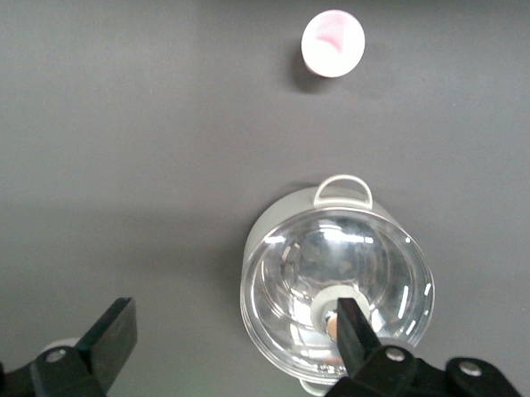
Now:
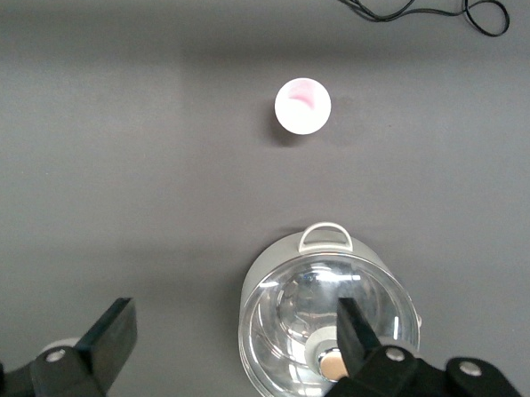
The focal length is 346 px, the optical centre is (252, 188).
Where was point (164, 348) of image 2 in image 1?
[159, 298]
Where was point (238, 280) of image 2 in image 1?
[243, 232]
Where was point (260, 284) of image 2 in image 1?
[265, 238]
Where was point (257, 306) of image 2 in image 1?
[261, 262]
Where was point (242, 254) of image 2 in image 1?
[248, 207]
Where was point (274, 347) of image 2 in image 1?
[275, 305]
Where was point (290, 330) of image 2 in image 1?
[292, 290]
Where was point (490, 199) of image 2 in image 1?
[522, 170]
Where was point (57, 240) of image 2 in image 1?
[52, 176]
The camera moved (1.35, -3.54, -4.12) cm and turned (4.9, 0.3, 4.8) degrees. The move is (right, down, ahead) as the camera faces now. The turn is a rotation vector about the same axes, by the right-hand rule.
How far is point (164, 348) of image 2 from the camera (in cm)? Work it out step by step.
In image 1: (159, 298)
Lens distortion: small
With the camera's turn undone = (159, 298) rotated by (-4.9, -0.3, -4.8) degrees = (165, 340)
Parallax in y = 340 - 348 = -8 px, too small to triangulate
Depth by eye ≈ 60.6 cm
